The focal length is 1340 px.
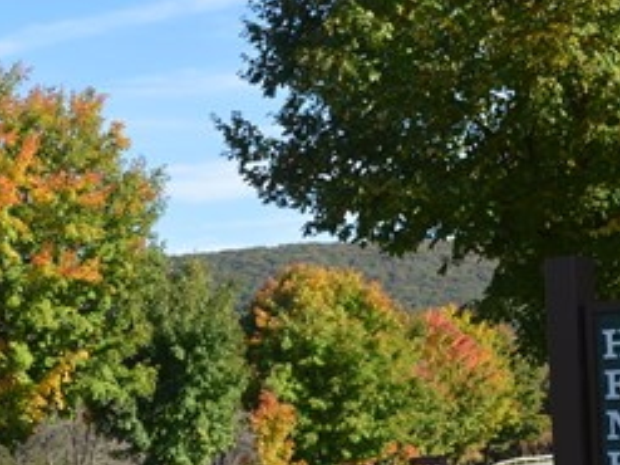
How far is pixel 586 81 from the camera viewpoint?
48.9 ft

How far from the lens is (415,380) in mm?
69399

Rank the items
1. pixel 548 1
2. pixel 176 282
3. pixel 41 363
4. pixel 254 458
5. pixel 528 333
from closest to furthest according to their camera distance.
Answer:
pixel 548 1 → pixel 528 333 → pixel 41 363 → pixel 176 282 → pixel 254 458

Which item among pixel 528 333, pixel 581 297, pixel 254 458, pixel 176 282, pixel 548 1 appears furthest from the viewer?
pixel 254 458

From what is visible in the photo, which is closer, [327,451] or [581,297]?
[581,297]

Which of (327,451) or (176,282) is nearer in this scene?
(176,282)

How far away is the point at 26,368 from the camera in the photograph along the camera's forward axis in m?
32.3

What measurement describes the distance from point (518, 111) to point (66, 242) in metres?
20.6

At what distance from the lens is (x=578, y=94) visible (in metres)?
15.6

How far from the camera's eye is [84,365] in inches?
1351

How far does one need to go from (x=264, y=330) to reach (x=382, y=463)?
16.5 meters

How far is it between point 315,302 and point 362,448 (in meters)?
6.81

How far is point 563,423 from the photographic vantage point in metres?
11.1

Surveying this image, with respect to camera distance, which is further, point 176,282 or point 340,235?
point 176,282

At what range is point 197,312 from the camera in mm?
45375

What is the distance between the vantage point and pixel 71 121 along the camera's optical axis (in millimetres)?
36413

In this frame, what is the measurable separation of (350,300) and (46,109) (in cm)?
3184

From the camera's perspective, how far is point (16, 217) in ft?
109

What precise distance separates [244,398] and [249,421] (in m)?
2.14

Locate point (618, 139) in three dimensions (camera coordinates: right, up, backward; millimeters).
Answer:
(3283, 984, -14447)

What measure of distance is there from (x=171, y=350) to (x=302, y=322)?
1493 cm

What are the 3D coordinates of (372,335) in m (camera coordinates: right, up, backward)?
(2.92, -4.79, -62.48)

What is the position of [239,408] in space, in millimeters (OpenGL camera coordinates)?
(-2813, -7029, -53479)
